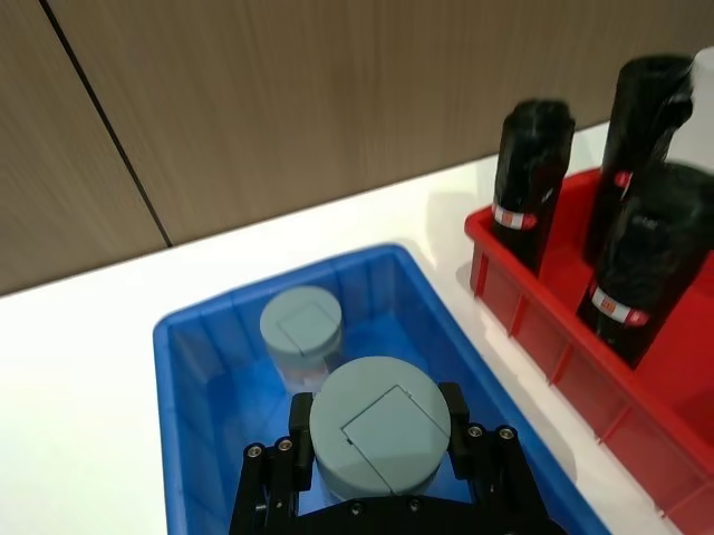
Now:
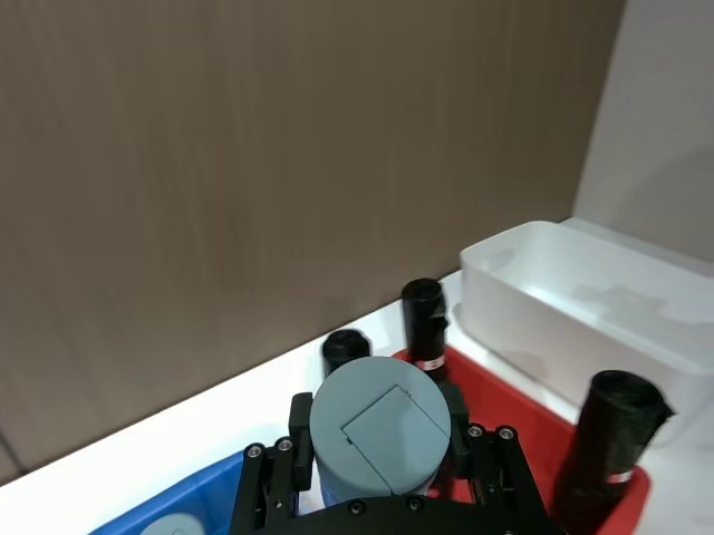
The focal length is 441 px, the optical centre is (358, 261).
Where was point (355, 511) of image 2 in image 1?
on the gripper
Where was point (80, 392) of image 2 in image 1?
[219, 173]
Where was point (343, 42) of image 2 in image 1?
out of view
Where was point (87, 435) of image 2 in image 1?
[225, 222]
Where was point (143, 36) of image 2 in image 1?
out of view
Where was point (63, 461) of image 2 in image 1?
[204, 243]
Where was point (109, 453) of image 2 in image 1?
[245, 242]
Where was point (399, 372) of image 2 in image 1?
moved
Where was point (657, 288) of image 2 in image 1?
out of view
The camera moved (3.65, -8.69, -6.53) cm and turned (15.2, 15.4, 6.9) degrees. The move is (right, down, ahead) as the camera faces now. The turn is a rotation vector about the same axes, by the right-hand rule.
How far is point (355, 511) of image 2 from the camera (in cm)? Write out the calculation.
In image 1: it moves with the camera, so can't triangulate
Depth ≈ 13.0 cm
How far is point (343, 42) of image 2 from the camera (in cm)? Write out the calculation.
In image 1: out of view, so can't triangulate
Depth ≈ 46.6 cm
